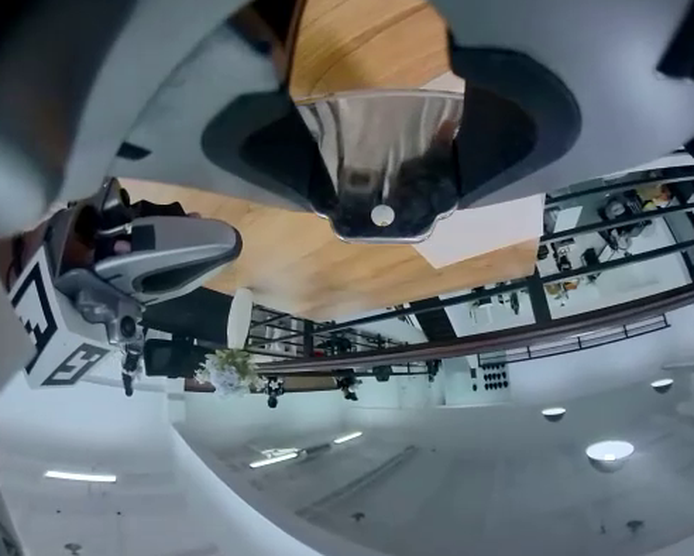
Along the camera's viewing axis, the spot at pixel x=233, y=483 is 1.51 m out.
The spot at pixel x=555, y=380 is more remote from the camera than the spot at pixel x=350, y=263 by 2.84 m.
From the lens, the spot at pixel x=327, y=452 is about 4.81 m away.
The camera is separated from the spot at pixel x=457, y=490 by 2.43 m.
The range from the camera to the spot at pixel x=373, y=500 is 2.68 m.
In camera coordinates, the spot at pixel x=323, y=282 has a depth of 0.69 m.
